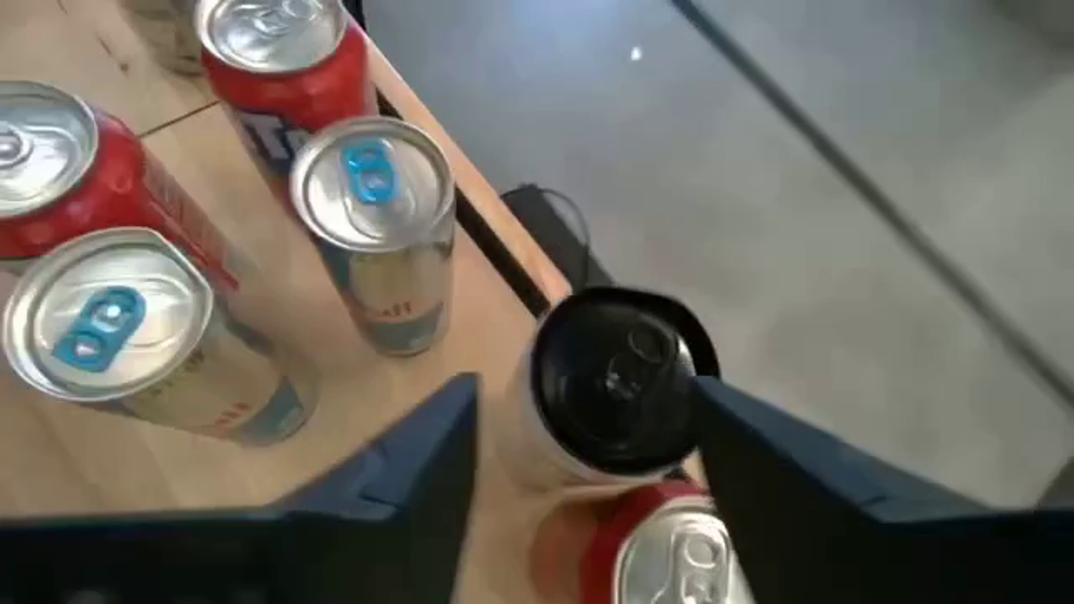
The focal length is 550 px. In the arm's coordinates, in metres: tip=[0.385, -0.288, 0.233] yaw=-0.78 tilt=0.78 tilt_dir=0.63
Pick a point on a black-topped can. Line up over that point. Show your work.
Black-topped can: pixel (618, 386)
Going straight down, the gripper lands at: (567, 432)
Offset right in the picture ~ 0.014 m
Offset up in the picture ~ 0.013 m
Picture right, in the arm's axes = (cos(yaw), sin(yaw)) = (cos(-0.78), sin(-0.78)) = (0.711, -0.703)
Picture up, in the arm's axes = (-sin(yaw), cos(yaw)) = (0.703, 0.711)
Move = offset right * picture right + offset up * picture up = 0.014 * (0.711, -0.703) + 0.013 * (0.703, 0.711) = (0.019, -0.001) m
Goal = tip + move = (0.385, -0.288) + (0.019, -0.001) = (0.404, -0.289) m
Distance to move = sqrt(0.019**2 + (-0.001)**2) = 0.019 m
Lined up before the move (within 0.02 m)? 0.019 < 0.02, so yes
